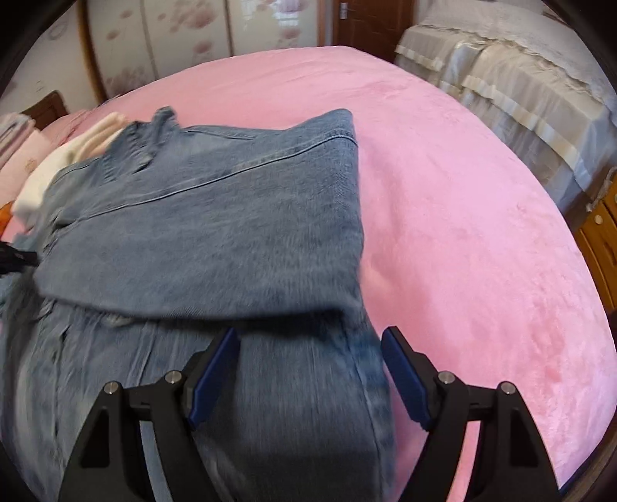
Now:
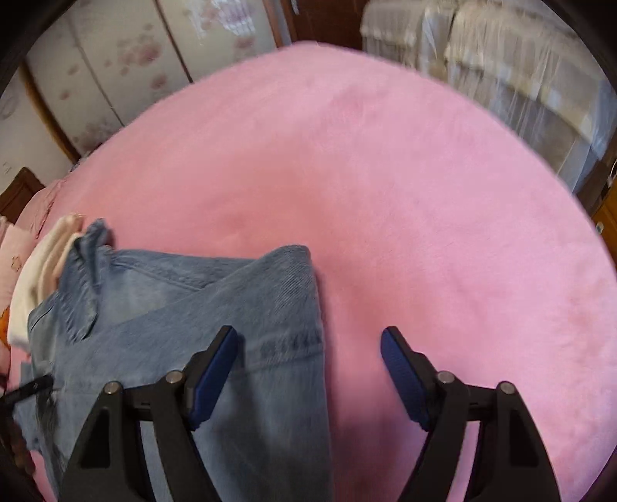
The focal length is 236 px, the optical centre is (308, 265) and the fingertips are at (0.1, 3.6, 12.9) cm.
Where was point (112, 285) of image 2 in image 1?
[177, 141]
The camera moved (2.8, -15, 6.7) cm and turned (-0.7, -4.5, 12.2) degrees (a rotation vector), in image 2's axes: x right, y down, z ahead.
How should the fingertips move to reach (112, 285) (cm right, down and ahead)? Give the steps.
Match in image 1: (177, 141)
Lens distortion: too large to triangulate
Depth ≈ 19.5 cm
Right of the camera ≈ -22.1 cm
Down from the camera ≈ 2.2 cm
Offset = (right, down, depth) − fingertips = (-22.1, 2.2, 19.5) − (0.1, 3.6, 12.9) = (-22.2, -1.4, 6.6) cm
Would the fingertips close on that exact spot? no
